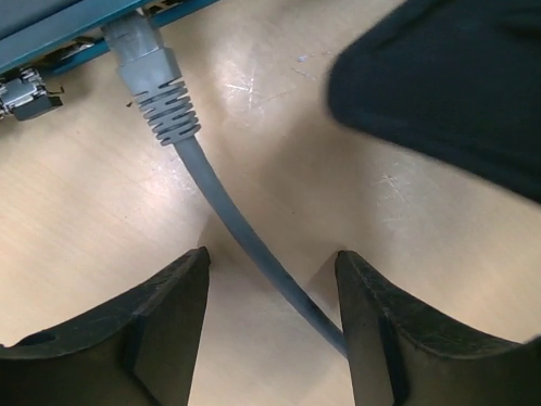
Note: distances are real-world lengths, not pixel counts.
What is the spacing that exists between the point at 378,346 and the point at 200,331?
77mm

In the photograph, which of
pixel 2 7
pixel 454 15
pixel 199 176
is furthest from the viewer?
pixel 199 176

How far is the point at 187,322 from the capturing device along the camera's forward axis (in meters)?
0.13

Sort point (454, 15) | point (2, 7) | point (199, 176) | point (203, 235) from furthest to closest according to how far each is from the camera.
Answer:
point (203, 235) → point (199, 176) → point (2, 7) → point (454, 15)

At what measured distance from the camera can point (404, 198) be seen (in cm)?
14.0

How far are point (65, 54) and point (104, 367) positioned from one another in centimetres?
9.0

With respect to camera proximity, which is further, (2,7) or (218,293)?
(218,293)

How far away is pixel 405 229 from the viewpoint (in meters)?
0.14

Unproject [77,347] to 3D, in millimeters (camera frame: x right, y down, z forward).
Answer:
(-31, 23, 69)

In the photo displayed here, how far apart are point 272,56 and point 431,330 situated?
9.2 centimetres

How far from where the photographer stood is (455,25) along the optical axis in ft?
0.22

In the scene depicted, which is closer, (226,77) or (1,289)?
(226,77)

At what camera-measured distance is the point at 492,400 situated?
0.149 ft

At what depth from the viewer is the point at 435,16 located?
7.0cm

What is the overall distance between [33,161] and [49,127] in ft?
0.04

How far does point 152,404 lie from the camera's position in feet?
0.31

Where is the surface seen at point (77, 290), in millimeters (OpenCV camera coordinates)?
(-71, 32, 159)

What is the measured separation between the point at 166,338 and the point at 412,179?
8.9cm

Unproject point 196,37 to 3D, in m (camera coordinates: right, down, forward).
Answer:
(-0.022, -0.050, 0.131)

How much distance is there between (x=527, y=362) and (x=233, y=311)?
0.13 meters

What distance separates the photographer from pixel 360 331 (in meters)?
0.11

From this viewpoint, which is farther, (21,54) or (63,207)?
(63,207)

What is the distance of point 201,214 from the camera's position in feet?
0.48
